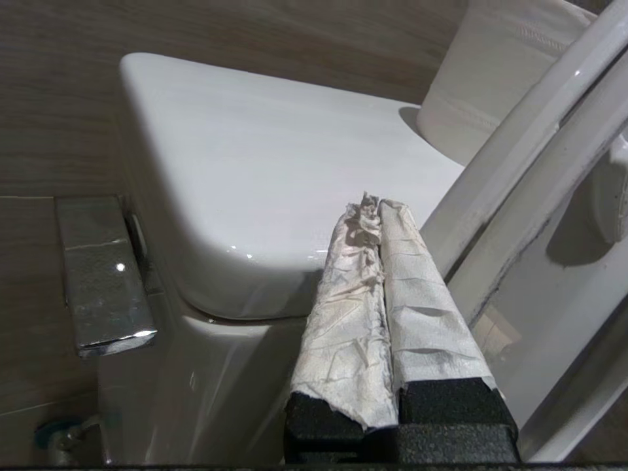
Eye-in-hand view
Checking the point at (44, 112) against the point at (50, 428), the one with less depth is the point at (44, 112).
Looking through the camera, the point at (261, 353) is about 171 mm away.
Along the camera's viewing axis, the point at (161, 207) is 171 mm out.
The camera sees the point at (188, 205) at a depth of 158 mm.
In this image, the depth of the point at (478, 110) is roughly 283 mm.
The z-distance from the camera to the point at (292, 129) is 239 mm.
